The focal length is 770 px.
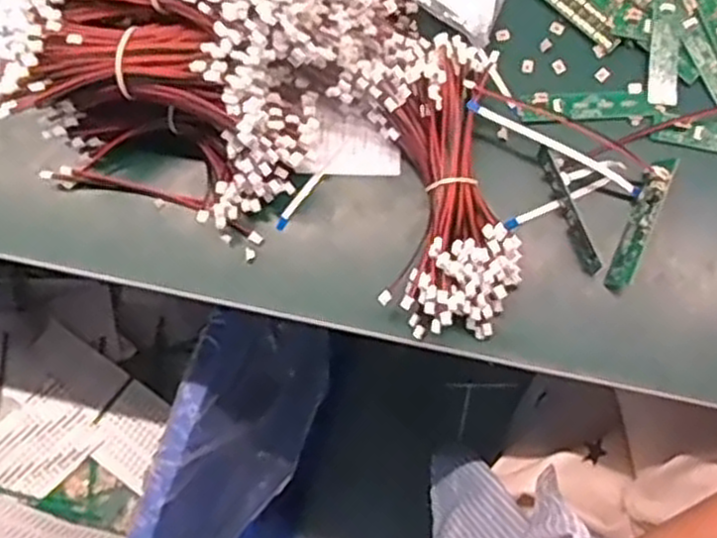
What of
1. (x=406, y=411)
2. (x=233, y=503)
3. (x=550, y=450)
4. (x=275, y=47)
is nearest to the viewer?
(x=275, y=47)

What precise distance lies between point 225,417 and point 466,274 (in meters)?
0.32

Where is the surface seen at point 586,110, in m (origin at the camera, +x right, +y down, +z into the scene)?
(0.143, -0.099, 0.462)

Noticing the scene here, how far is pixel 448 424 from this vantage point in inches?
39.81

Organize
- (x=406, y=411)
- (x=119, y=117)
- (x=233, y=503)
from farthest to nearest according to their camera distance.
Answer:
(x=406, y=411)
(x=233, y=503)
(x=119, y=117)

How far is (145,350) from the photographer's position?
0.78m

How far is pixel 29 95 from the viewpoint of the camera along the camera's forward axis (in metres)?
0.44

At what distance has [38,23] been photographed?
439 millimetres

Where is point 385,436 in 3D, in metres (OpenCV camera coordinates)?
(0.038, 0.215, 0.994)

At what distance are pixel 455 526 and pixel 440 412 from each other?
432mm

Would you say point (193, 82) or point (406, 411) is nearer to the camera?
point (193, 82)

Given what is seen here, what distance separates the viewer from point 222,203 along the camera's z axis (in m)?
0.46

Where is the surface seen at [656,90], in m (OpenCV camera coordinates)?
(0.186, -0.112, 0.459)

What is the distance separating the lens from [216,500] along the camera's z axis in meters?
0.74

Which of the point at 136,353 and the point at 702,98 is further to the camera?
the point at 136,353

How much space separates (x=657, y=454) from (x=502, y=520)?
118 mm

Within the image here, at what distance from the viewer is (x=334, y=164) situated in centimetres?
48.4

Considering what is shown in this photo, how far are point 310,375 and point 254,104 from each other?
0.39 m

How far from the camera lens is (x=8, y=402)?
2.544 ft

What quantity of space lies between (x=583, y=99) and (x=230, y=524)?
51.8 cm

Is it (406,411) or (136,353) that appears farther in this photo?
(406,411)

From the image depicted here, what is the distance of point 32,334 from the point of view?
774 mm

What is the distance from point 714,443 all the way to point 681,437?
0.02 m
